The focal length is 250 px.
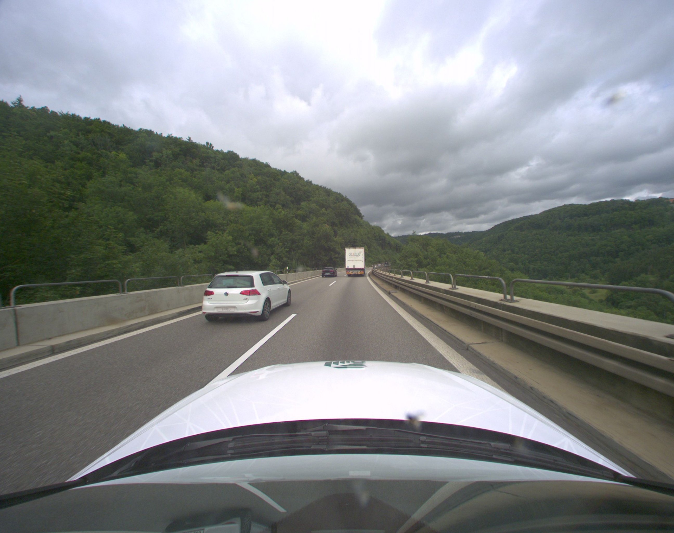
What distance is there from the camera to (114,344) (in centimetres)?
536

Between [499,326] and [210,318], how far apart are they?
227 inches

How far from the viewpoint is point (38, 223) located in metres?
8.66

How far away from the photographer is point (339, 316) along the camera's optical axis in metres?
7.71

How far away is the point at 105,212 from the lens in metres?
45.1

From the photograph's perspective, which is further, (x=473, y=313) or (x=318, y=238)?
(x=318, y=238)

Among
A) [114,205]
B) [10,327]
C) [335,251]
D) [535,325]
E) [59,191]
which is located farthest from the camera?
[335,251]

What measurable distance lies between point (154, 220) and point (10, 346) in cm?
5701

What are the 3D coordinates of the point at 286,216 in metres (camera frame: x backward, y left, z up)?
(-68.49, 15.01, 13.03)

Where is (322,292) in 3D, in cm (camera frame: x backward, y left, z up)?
(-1455, 113, -158)

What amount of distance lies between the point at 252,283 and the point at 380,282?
52.3 ft

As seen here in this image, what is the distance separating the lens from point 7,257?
10.1 m

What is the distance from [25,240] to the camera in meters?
10.6

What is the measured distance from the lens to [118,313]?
264 inches

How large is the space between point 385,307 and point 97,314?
818cm

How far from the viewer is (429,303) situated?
8.42 metres

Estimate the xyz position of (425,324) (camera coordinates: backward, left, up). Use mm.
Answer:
(-6475, -2143, -1499)

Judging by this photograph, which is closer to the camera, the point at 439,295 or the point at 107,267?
the point at 439,295

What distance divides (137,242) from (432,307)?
5262 centimetres

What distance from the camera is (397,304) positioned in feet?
32.2

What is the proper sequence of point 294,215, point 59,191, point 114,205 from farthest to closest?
point 294,215 → point 114,205 → point 59,191

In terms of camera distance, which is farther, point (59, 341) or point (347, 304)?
point (347, 304)

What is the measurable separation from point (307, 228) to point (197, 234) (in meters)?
31.5
